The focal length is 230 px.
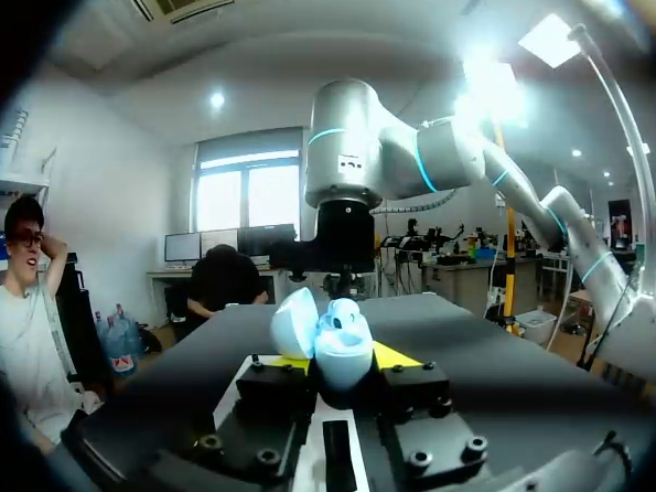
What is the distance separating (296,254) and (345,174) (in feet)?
0.33

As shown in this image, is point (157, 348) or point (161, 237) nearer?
point (157, 348)

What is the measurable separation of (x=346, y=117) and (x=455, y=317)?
483 mm

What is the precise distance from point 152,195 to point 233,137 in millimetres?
1351

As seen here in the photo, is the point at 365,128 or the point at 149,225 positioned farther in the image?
the point at 149,225

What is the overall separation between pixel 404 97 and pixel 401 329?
2666 millimetres

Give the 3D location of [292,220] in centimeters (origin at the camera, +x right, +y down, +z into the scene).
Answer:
(-44.7, -32.9, 290.8)

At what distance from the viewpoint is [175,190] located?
8.846 ft

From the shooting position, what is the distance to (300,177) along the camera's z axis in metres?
2.92

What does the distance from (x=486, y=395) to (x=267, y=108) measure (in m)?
2.91

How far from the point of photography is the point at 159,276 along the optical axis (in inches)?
79.42

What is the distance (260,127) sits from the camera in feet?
8.71

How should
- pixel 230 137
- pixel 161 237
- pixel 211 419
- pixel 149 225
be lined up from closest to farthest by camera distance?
pixel 211 419 < pixel 149 225 < pixel 161 237 < pixel 230 137

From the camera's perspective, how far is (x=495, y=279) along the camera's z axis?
152.6 centimetres

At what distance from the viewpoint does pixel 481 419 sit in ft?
0.48

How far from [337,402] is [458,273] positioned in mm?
1601

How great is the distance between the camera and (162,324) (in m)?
2.21

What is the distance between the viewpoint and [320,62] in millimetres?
1670

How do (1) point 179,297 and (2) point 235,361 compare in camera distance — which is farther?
(1) point 179,297

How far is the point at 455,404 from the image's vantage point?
0.609 feet

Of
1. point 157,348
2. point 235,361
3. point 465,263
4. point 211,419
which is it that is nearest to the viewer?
point 211,419

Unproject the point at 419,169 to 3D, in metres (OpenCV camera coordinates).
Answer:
(0.124, -0.107, 0.289)

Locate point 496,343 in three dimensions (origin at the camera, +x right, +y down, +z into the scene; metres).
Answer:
(0.295, 0.170, 0.302)
